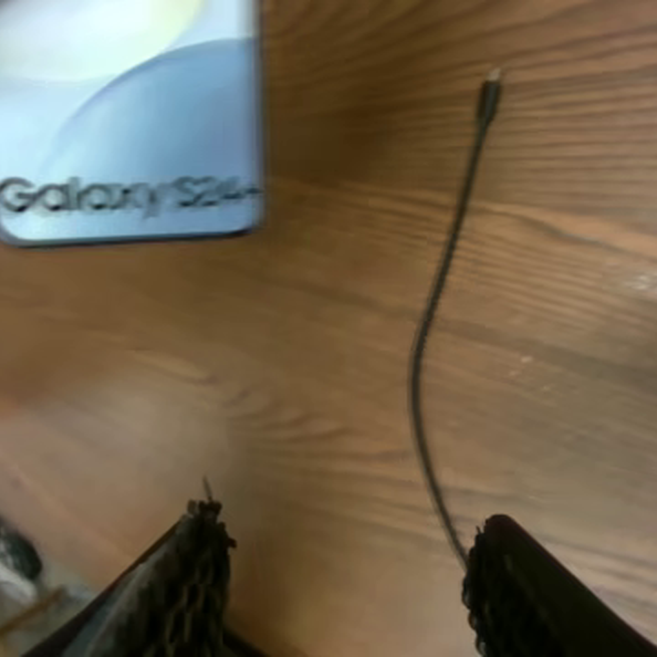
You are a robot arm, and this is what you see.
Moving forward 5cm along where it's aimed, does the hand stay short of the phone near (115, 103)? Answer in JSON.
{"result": true}

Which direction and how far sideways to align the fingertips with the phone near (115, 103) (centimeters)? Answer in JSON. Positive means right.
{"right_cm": -6.7}

